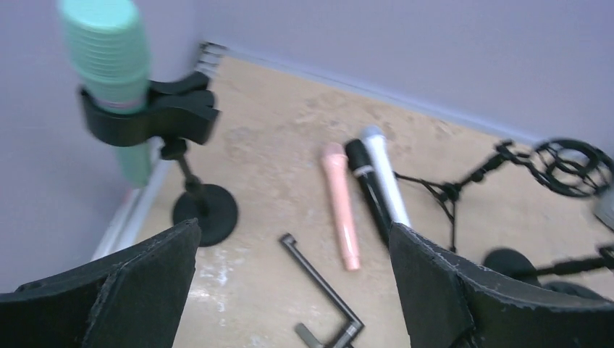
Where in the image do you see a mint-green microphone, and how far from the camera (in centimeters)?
[108, 64], 18.0 centimeters

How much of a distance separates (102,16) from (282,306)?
0.45m

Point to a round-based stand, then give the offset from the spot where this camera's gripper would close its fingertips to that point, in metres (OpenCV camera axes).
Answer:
[208,217], offset (-0.165, 0.044, 0.370)

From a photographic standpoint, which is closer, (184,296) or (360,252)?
(184,296)

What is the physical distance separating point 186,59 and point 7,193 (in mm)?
424

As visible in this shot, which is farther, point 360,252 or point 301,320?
point 360,252

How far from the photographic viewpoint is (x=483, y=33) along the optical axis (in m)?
0.55

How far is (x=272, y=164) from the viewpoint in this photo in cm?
59.8

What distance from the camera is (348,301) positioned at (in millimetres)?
517

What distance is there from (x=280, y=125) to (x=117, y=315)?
57.3 centimetres

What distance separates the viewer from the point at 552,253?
2.042ft

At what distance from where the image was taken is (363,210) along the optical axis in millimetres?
591

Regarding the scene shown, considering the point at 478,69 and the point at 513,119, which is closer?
the point at 478,69

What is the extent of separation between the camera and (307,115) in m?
0.66

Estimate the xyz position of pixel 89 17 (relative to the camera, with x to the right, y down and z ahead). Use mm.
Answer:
(-117, -84, 161)

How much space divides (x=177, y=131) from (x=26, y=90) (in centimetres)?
20.7

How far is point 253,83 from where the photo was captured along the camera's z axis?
2.202 feet

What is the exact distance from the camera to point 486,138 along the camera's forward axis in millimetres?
720

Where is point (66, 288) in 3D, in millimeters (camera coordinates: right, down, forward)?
(-55, 25, 69)
